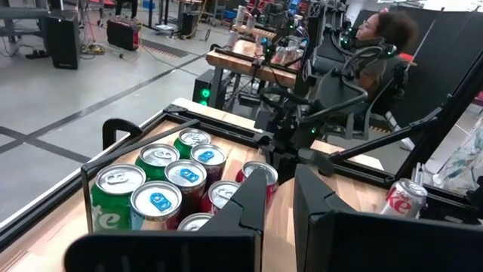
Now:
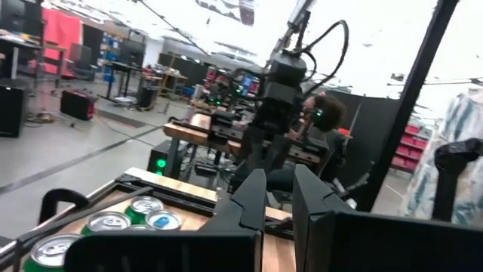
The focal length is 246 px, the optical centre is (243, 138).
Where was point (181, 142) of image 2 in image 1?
[224, 71]
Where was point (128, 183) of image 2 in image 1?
[176, 114]
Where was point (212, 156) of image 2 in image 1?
[256, 85]
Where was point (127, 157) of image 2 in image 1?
[173, 87]
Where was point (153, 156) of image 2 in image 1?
[197, 85]
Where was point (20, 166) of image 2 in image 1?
[84, 96]
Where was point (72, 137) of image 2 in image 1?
[122, 68]
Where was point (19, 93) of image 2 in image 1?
[70, 25]
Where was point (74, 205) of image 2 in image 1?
[129, 134]
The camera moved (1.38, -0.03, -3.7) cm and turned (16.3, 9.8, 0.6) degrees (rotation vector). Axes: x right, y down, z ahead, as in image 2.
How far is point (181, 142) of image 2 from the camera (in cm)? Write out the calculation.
Same point in image 1: (224, 71)
Lens distortion: small
With the camera's turn undone = (224, 71) rotated by (-16.3, -9.8, -0.6) degrees = (182, 142)
Shift in x = 182 - 181 = 1 px, too small to triangulate
Depth ≈ 221.3 cm
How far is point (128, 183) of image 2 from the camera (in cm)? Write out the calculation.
Same point in image 1: (176, 114)
Lens distortion: small
With the camera's turn undone = (176, 114) rotated by (-16.3, -9.8, -0.6) degrees = (127, 187)
Shift in y = 187 - 183 = 4 px, too small to triangulate
Depth ≈ 75.7 cm
